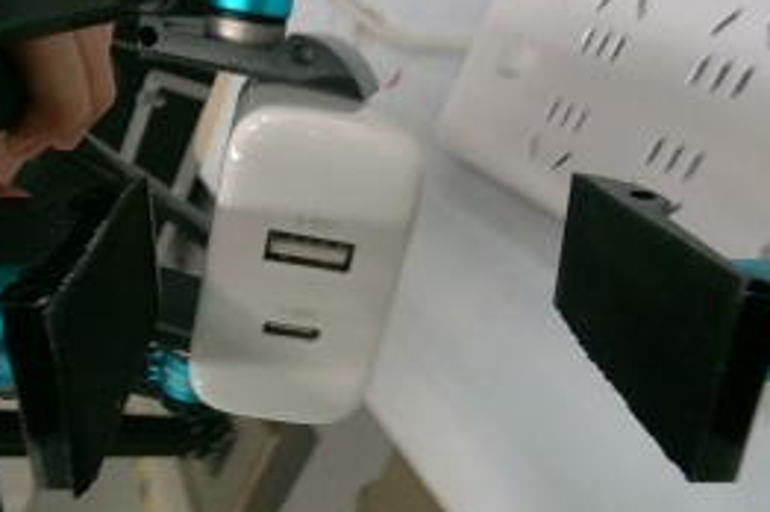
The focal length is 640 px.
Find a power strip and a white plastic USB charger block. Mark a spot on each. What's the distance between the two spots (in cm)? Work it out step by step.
Power strip: pixel (706, 80), depth ≈ 17.8 cm
White plastic USB charger block: pixel (321, 178), depth ≈ 8.8 cm
Gap in the image plane ≈ 11.7 cm
Depth gap = 17.8 − 8.8 = 9.0 cm
Distance = √(gap in the image plane² + depth gap²) = √(11.7² + 9.0²) = 14.8 cm
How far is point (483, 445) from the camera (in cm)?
25.4
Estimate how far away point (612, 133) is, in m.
0.200
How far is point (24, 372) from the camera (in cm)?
6.9
